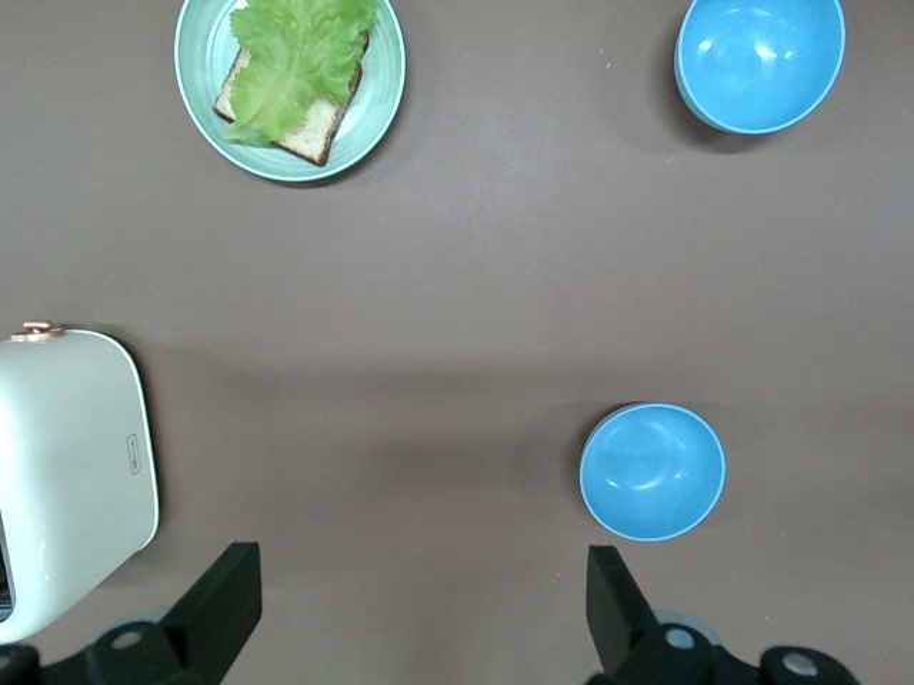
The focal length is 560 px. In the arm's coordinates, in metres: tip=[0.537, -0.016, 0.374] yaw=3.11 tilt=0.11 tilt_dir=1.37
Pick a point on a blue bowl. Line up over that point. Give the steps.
Blue bowl: pixel (651, 464)
Going straight down, the gripper lands at: (457, 336)
Gap right in the image ≈ 0.191 m
Gap up in the image ≈ -0.132 m
Image right, in the arm's axes = (cos(yaw), sin(yaw)) = (cos(3.11), sin(3.11)) = (-1.000, 0.032)
Image up, in the arm's axes = (-sin(yaw), cos(yaw)) = (-0.032, -1.000)
Move = gap right × image right + gap up × image up = 0.191 × (-1.000, 0.032) + (-0.132) × (-0.032, -1.000) = (-0.187, 0.138) m
New position = tip + move = (0.537, -0.016) + (-0.187, 0.138) = (0.350, 0.122) m
Distance to move = √((-0.187)² + 0.138²) = 0.232 m
Lined up already (within 0.02 m)? 0.232 ≥ 0.02, so no
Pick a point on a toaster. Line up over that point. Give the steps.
Toaster: pixel (77, 470)
Going straight down, the gripper lands at: (457, 336)
Gap right in the image ≈ -0.305 m
Gap up in the image ≈ -0.083 m
Image right, in the arm's axes = (cos(yaw), sin(yaw)) = (cos(3.11), sin(3.11)) = (-1.000, 0.032)
Image up, in the arm's axes = (-sin(yaw), cos(yaw)) = (-0.032, -1.000)
Move = gap right × image right + gap up × image up = -0.305 × (-1.000, 0.032) + (-0.083) × (-0.032, -1.000) = (0.308, 0.073) m
New position = tip + move = (0.537, -0.016) + (0.308, 0.073) = (0.845, 0.057) m
Distance to move = √(0.308² + 0.073²) = 0.317 m
Lined up already (within 0.02 m)? 0.317 ≥ 0.02, so no
